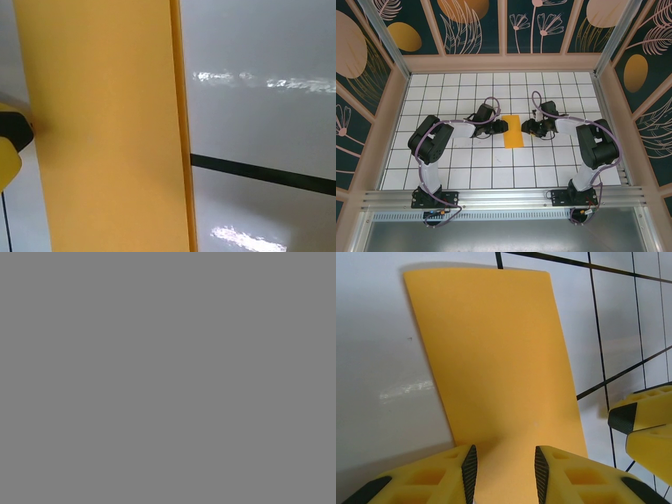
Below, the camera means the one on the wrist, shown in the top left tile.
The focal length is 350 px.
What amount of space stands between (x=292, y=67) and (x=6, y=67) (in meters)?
0.153

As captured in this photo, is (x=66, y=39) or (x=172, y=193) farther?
(x=66, y=39)

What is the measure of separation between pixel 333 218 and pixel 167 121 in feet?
0.190

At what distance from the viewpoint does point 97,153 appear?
145 mm

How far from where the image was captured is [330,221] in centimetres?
8.5

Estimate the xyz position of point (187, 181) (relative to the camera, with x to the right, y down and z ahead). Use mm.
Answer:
(7, 18, 114)

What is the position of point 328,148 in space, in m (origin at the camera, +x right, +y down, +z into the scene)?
(0.039, 0.006, 0.083)

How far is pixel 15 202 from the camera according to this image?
20.7 cm

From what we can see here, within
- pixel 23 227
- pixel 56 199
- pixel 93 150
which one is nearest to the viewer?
pixel 93 150

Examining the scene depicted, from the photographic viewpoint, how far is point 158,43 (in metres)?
0.114

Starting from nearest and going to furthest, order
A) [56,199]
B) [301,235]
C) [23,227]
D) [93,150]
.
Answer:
[301,235]
[93,150]
[56,199]
[23,227]

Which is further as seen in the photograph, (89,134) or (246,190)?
(89,134)

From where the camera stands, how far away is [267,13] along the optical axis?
0.089 meters

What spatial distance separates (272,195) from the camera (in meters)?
0.095

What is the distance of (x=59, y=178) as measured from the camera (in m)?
0.168

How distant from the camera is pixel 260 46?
9.1cm

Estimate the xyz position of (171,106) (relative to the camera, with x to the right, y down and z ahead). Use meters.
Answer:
(0.001, -0.006, 0.114)

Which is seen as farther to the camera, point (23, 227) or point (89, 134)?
point (23, 227)

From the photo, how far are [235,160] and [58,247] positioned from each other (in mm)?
123

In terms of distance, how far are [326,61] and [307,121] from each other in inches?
0.59

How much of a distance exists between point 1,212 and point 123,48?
0.159 metres

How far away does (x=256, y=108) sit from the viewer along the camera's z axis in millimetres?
94

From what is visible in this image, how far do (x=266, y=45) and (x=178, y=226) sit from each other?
6.7 cm
